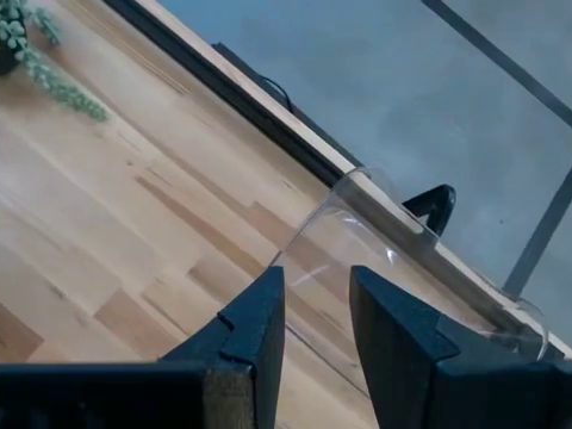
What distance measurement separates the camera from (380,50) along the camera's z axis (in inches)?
61.37

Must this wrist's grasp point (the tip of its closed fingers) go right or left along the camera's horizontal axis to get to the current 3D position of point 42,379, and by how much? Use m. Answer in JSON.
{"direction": "left", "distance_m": 0.032}

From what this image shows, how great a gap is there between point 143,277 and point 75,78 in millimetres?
242

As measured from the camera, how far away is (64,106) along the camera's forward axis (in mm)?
430

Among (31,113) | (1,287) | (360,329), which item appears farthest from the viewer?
(31,113)

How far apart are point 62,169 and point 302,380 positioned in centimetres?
34.7

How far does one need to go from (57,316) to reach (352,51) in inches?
57.28

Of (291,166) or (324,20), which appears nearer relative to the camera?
(291,166)

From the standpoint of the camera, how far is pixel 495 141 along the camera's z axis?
1578 mm

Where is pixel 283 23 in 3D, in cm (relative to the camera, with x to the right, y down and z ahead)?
(-1.1, -74.5, 150.0)

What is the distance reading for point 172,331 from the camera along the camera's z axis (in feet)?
1.327

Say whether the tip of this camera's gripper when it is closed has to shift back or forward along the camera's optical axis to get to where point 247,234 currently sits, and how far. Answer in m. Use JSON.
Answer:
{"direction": "forward", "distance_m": 0.331}

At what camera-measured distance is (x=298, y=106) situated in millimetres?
1441

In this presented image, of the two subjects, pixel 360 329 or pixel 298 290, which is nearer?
pixel 360 329

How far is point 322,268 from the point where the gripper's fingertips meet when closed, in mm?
343

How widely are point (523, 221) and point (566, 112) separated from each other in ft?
1.875

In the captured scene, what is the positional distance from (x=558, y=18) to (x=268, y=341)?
7.637 feet

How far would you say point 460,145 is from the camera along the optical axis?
154.2 cm

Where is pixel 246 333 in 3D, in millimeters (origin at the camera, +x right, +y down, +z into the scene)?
(-7, 20, 66)

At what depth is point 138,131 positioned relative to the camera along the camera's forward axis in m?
0.440

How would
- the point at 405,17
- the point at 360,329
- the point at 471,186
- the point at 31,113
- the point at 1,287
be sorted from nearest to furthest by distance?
1. the point at 360,329
2. the point at 1,287
3. the point at 31,113
4. the point at 471,186
5. the point at 405,17

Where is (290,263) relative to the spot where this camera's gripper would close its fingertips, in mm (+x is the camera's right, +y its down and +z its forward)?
(-5, 38, 333)

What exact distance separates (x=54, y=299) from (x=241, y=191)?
225mm

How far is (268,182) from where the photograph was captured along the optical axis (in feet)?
1.499

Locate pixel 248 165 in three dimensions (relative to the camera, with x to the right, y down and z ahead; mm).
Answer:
(-44, -58, 457)

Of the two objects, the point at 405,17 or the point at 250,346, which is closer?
the point at 250,346

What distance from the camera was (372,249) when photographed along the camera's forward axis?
0.464 m
